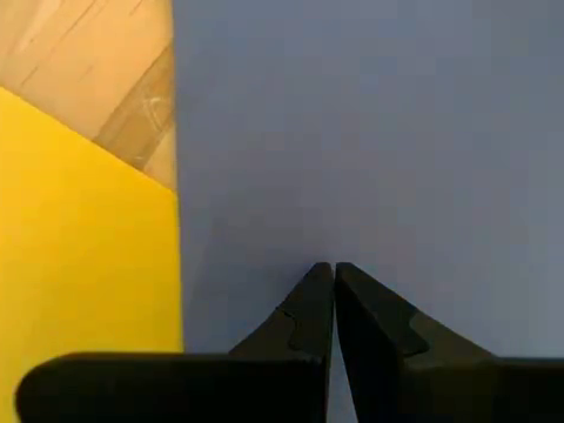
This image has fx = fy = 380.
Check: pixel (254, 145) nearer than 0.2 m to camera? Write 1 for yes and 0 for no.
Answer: 1
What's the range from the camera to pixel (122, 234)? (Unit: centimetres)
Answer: 9.9
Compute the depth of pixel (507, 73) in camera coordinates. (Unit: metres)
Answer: 0.121
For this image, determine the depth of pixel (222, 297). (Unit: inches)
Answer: 4.0
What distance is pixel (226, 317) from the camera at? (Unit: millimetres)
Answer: 101
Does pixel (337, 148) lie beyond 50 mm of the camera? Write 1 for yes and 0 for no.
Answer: 1
